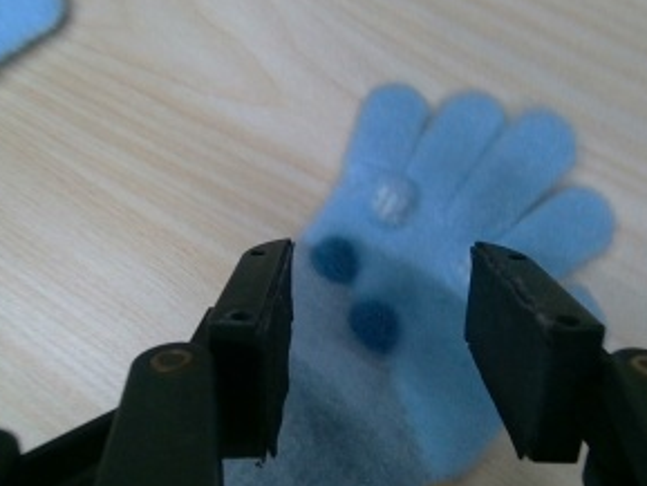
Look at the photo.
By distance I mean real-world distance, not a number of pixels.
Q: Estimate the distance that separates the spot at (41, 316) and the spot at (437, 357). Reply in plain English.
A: My estimate is 11.8 cm.
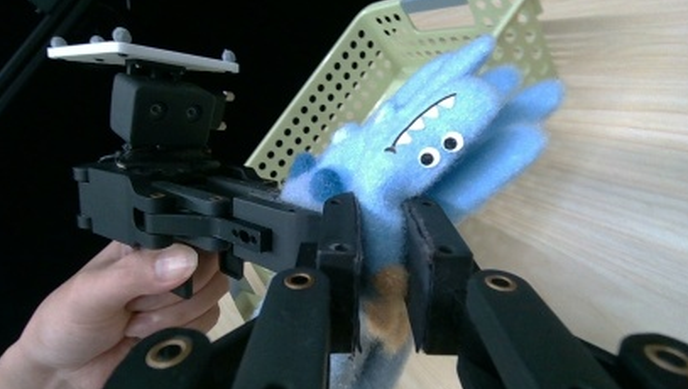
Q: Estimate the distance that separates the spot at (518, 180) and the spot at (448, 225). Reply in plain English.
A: My estimate is 20.3 cm.
